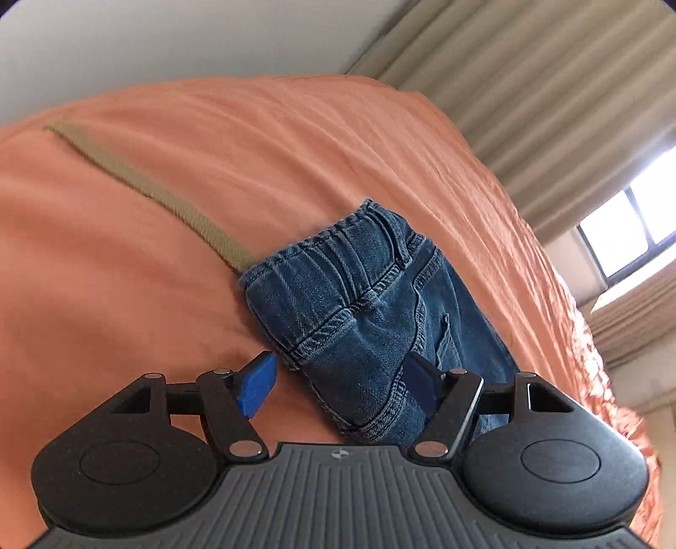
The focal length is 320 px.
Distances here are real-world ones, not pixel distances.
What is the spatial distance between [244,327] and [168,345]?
48 millimetres

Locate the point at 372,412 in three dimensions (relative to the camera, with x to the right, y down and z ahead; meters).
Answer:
(0.020, 0.081, 0.185)

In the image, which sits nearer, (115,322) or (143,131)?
(115,322)

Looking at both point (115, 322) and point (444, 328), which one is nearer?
point (115, 322)

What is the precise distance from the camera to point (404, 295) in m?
0.252

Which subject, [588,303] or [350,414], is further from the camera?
[588,303]

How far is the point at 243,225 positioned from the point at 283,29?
1.048 metres

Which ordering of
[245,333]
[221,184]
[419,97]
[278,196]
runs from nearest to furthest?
[245,333]
[221,184]
[278,196]
[419,97]

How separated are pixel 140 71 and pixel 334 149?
2.201 ft

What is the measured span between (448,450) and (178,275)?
0.519ft

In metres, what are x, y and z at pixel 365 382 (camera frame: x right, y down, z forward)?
(0.016, 0.062, 0.188)

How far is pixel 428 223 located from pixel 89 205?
0.365 meters

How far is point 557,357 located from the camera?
54.4cm

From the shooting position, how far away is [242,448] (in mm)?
60

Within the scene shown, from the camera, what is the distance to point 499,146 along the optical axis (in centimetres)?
134.3

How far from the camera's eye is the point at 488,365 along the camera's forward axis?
33.6 centimetres

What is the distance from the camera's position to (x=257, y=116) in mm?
278

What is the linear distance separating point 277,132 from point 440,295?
226 millimetres

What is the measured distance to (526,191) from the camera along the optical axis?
1397 millimetres

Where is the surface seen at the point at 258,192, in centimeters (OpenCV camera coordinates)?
(-6.1, -6.7, 22.9)

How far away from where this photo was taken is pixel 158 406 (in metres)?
0.072

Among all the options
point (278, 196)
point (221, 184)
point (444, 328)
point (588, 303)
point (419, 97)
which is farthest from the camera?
point (588, 303)

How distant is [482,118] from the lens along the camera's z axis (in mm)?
1311
